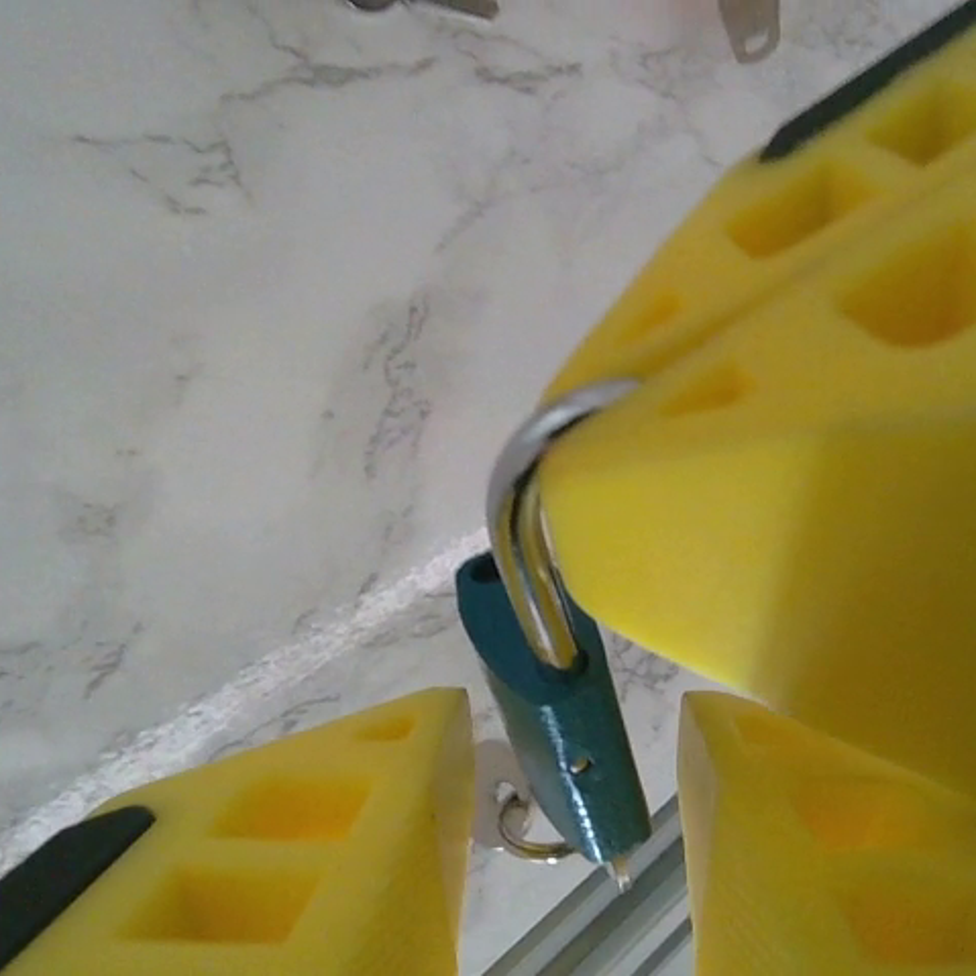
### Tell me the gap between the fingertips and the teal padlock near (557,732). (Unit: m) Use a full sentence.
The gap from the gripper tips to the teal padlock near (557,732) is around 0.013 m.

